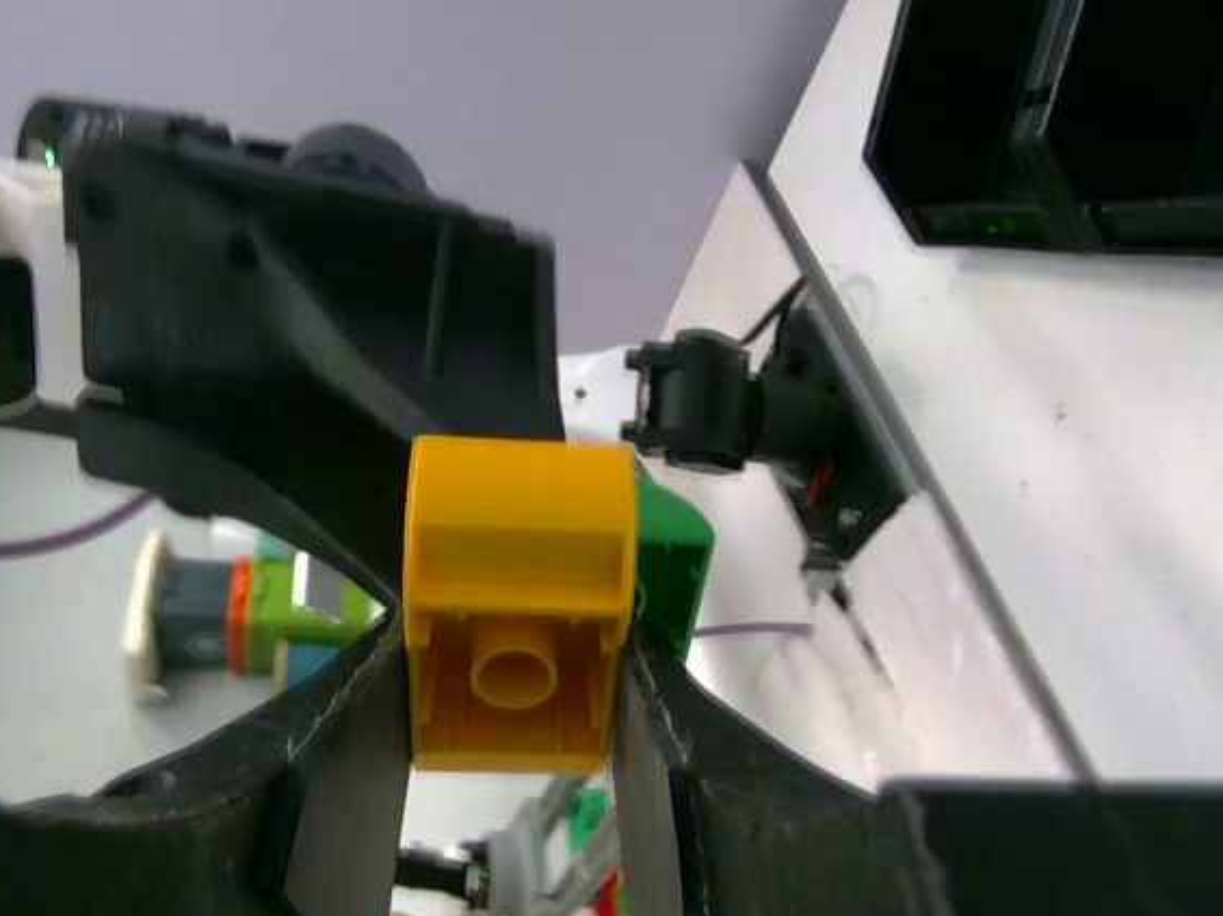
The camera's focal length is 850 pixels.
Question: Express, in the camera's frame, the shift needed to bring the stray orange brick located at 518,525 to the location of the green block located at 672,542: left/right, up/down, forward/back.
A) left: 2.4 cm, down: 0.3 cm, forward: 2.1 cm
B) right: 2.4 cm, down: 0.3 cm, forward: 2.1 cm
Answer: B

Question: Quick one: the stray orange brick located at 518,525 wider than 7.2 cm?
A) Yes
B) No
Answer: B

